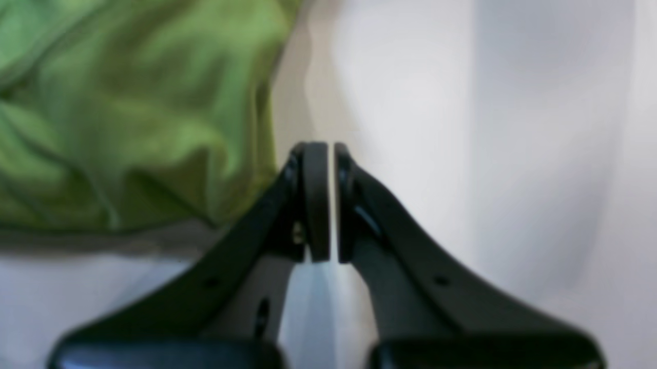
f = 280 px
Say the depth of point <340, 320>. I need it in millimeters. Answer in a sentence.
Point <340, 320> sits about 128mm away.

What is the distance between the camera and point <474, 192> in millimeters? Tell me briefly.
About 144mm.

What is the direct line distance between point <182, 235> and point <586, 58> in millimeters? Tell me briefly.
Somewhere around 246mm.

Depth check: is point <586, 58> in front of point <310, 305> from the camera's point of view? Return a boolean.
false

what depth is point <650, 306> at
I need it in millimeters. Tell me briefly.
About 135mm from the camera.

